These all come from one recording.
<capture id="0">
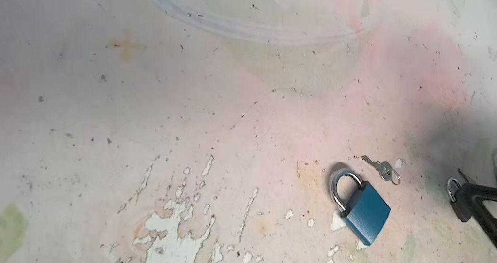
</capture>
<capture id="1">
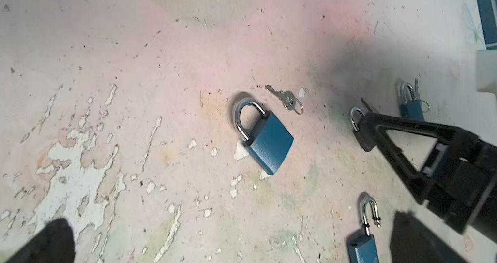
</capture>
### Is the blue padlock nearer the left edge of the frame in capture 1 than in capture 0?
Yes

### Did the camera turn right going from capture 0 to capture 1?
Yes

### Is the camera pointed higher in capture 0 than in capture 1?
Yes

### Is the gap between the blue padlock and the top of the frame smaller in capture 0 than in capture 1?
No

